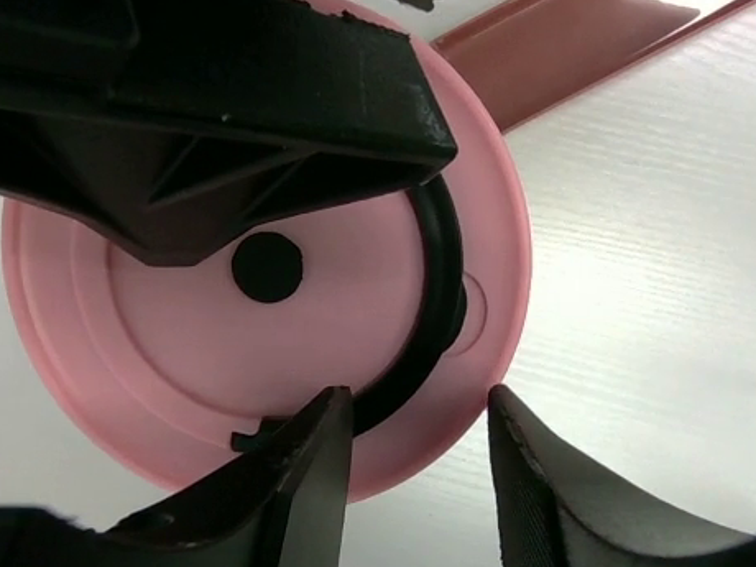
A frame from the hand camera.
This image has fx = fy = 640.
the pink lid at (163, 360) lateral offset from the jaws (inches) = left 2.4
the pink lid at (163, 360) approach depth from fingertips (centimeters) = 1.0
